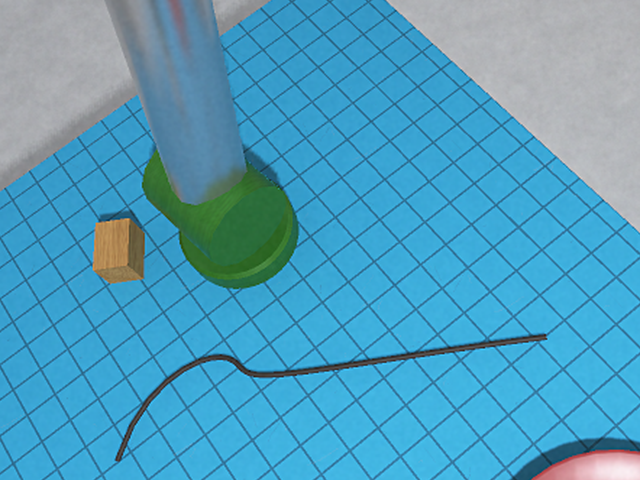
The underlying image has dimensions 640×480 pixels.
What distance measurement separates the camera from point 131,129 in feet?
2.907

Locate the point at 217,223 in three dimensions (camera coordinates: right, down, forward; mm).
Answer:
(-87, -14, 658)

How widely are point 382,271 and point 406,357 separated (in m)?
0.093

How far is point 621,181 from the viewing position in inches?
65.04

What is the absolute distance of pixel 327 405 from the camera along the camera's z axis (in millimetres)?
712

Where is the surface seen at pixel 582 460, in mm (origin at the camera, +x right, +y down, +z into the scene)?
(221, 186, 627)

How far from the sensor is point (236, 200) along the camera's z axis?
0.658 meters

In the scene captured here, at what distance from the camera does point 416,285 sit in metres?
0.742

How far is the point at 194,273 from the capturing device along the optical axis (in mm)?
796

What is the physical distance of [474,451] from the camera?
66.9 centimetres

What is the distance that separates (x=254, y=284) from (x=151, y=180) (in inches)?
5.82

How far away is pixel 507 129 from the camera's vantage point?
2.596ft

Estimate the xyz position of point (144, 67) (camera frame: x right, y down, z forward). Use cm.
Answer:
(-12.1, -11.9, 53.5)

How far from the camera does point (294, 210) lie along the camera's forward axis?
0.802 metres
